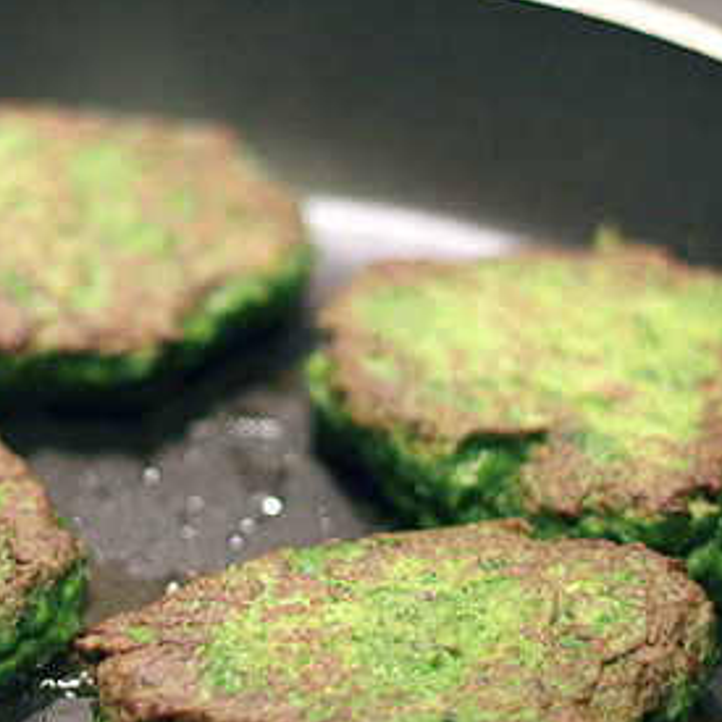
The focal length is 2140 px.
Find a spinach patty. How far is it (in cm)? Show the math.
Location: (400, 670)
Opposite edges: (101, 707), (710, 628)
Apparent span = √((710 − 101)² + (707 − 628)²) = 614 px
True span ≈ 10.0 cm
Depth = focal length × true span ÷ apparent span = 2140 × 10.0 ÷ 614 = 34.9 cm
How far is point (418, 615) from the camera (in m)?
0.358
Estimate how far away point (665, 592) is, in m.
0.362
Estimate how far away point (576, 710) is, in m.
0.337
